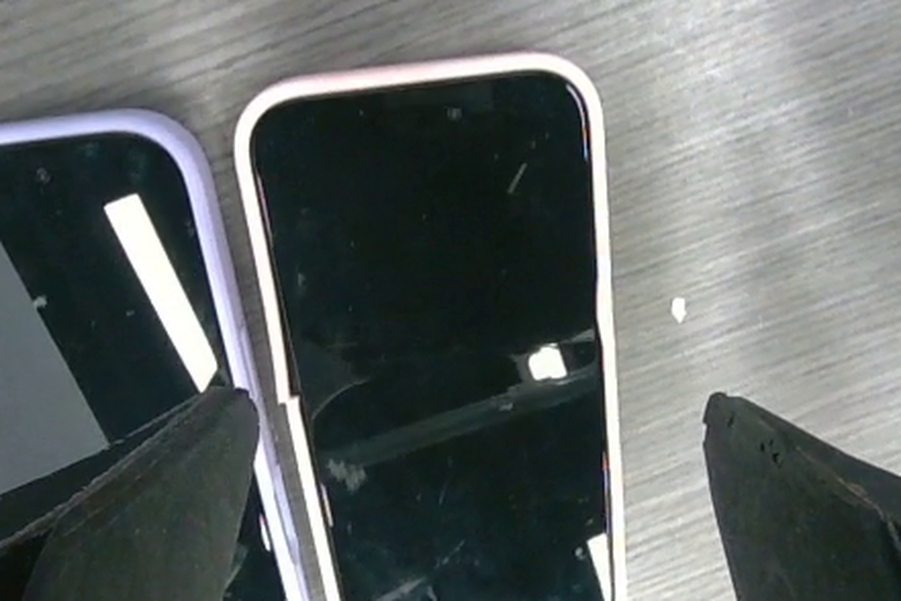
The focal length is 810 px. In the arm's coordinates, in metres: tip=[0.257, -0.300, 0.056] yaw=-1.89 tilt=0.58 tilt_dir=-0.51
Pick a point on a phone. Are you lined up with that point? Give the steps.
Phone: at (436, 354)
Spot straight below the gripper: (462, 348)
Offset right in the picture ≈ -0.006 m
Offset up in the picture ≈ -0.002 m
Picture right, in the arm's axes = (cos(yaw), sin(yaw)) = (cos(-1.89), sin(-1.89)) = (-0.314, -0.949)
Picture up, in the arm's axes = (-sin(yaw), cos(yaw)) = (0.949, -0.314)
Move = offset right · picture right + offset up · picture up = -0.006 · (-0.314, -0.949) + (-0.002) · (0.949, -0.314) = (0.000, 0.006) m
Goal = tip + move = (0.257, -0.300) + (0.000, 0.006) = (0.257, -0.294) m
Length of the move = √(0.000² + 0.006²) = 0.006 m
Lined up (within 0.02 m)? 0.006 < 0.02, so yes
